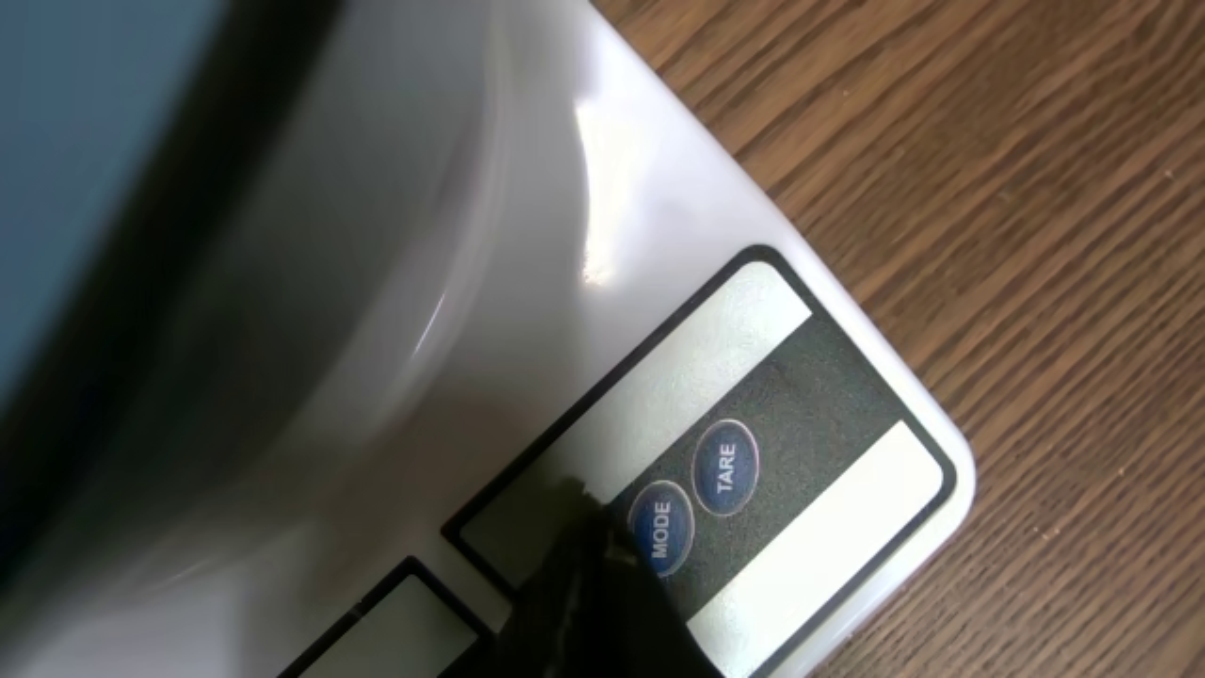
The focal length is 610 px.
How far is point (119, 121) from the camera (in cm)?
9.7
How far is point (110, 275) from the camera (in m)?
0.095
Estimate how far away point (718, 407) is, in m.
0.099
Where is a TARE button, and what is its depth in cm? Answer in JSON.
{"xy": [727, 464], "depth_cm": 10.0}
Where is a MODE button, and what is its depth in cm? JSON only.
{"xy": [661, 524], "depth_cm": 9.9}
